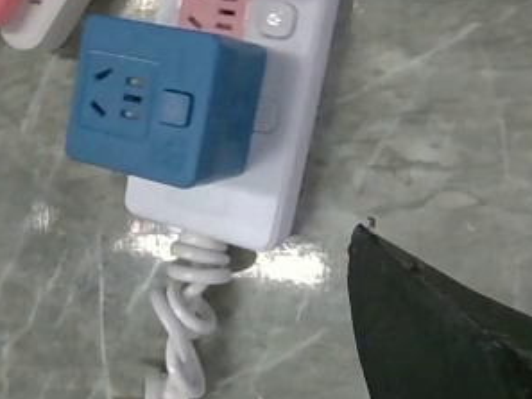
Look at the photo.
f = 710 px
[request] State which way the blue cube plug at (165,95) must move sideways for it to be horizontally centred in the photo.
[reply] Right.
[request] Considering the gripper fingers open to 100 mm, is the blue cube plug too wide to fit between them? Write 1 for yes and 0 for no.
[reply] 0
